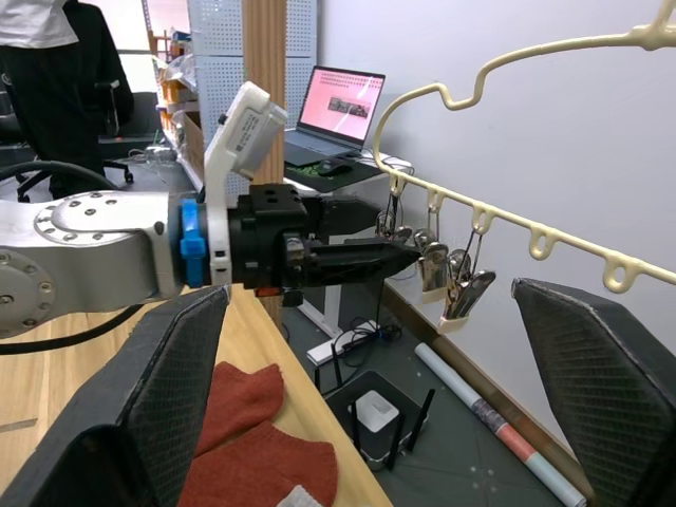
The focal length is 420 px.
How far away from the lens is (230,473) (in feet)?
1.079

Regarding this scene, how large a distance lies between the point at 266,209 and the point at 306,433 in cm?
24.4

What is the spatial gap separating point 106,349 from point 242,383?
16.6cm

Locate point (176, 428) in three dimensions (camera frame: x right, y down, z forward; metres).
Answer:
(-0.028, 0.031, 0.072)

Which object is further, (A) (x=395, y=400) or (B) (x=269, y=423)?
(A) (x=395, y=400)

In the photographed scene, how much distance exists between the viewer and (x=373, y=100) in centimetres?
133.9

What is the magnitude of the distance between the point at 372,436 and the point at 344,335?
1.248 feet

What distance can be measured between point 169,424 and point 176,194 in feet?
0.612

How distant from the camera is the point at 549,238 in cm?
17.3

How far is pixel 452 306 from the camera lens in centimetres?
22.9

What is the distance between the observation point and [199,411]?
8.4cm

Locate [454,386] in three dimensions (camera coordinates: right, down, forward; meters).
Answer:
(0.350, 0.405, 1.229)

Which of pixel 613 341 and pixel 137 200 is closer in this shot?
pixel 613 341

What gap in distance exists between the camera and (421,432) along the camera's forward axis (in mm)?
1103

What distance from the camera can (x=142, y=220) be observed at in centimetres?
21.0

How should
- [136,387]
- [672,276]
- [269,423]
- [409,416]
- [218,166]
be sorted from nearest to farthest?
[136,387]
[672,276]
[218,166]
[269,423]
[409,416]

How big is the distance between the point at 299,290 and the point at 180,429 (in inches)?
6.52

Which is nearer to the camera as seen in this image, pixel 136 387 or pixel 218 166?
pixel 136 387

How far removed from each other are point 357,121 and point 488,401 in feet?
3.164

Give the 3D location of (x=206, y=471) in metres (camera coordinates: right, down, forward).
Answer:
(-0.105, 0.177, 0.329)

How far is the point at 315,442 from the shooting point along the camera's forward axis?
364 mm

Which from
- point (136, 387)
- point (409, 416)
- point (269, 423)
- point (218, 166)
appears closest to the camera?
point (136, 387)

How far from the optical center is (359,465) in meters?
0.355
